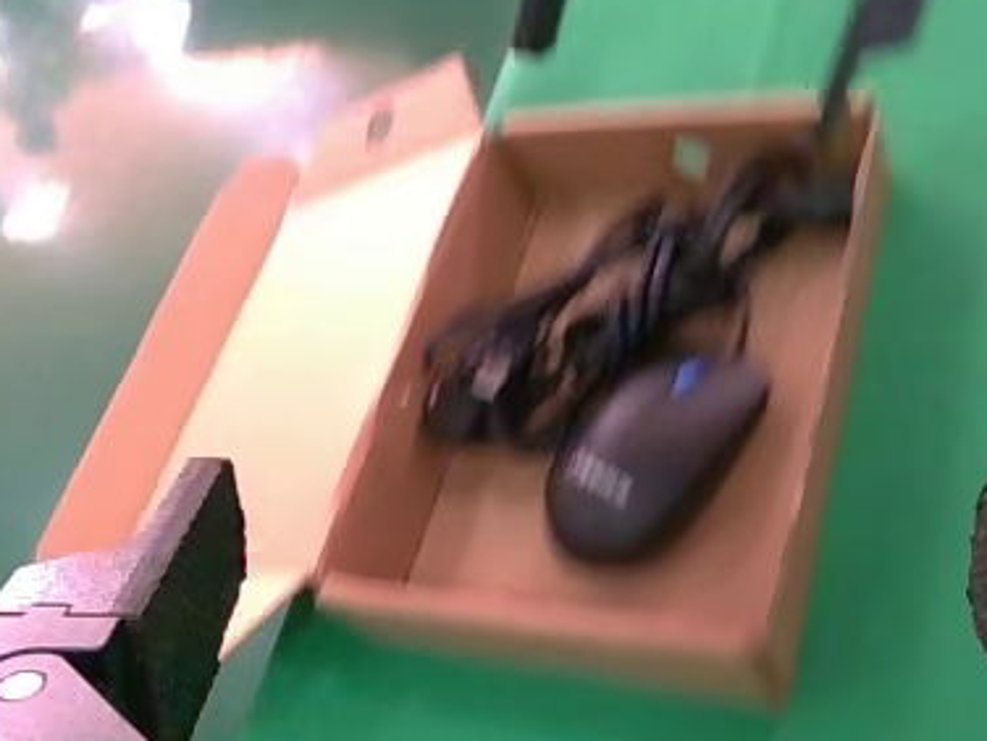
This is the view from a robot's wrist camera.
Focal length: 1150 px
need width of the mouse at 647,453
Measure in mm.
The mouse at 647,453: about 60 mm.

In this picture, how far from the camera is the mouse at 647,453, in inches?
About 17.5 in.

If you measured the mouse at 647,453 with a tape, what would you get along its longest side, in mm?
102 mm or so.

